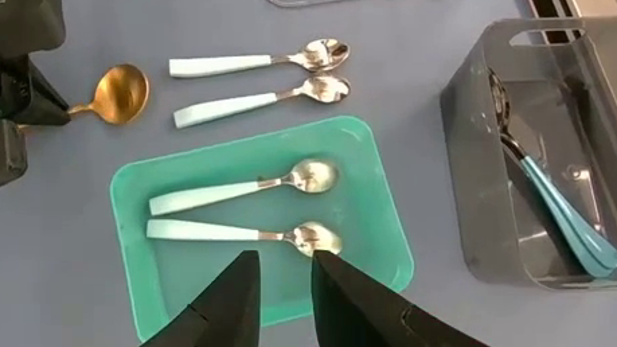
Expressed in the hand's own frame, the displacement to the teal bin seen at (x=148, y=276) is 9 centimeters to the left, 12 centimeters down and 19 centimeters forward.
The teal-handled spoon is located 34 centimeters from the end effector's fingertips.
